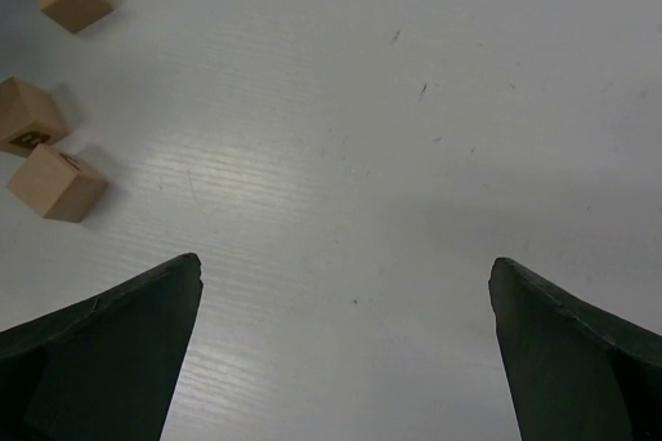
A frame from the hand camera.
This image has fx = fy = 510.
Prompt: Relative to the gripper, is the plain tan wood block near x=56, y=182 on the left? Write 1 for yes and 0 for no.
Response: 1

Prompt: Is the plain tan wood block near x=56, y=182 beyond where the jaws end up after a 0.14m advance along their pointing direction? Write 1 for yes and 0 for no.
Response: 0

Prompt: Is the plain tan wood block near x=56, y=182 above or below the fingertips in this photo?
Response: above

